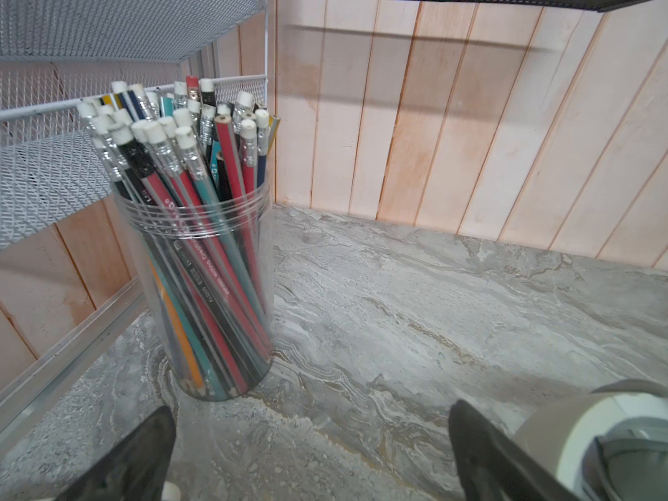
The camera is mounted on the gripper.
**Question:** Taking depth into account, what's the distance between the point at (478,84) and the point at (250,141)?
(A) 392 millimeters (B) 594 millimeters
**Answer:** (A)

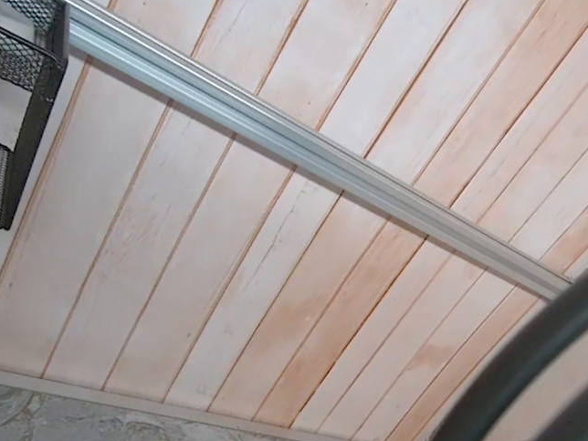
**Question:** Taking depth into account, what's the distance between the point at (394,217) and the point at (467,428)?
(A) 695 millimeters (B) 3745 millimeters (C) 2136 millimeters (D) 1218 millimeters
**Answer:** (A)

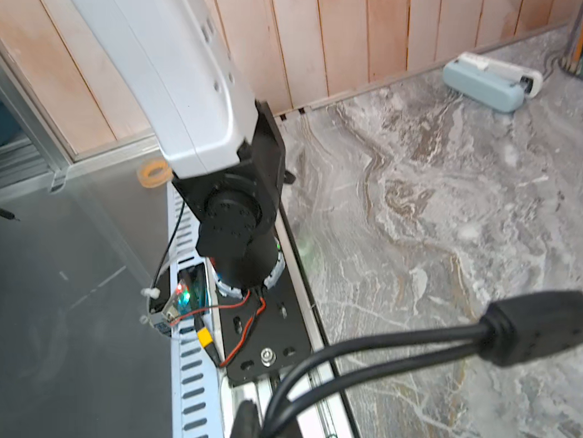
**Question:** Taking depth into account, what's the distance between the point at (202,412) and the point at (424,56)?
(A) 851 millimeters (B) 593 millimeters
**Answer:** (B)

